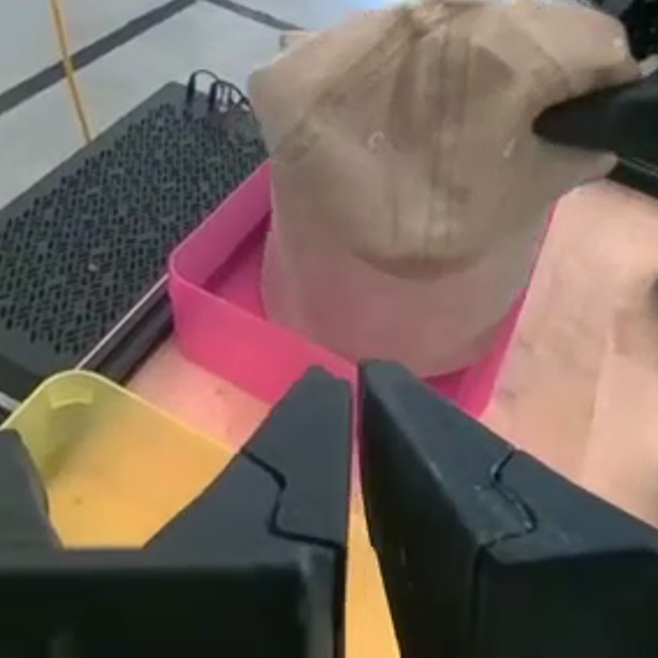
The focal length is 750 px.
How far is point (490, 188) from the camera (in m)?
0.34
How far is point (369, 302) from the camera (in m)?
0.39
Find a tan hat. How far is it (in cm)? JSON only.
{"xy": [401, 98], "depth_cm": 32.9}
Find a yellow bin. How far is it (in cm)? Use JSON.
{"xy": [123, 462], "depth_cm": 37.0}
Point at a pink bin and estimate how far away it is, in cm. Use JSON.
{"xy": [237, 344], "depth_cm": 41.7}
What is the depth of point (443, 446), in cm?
7.6
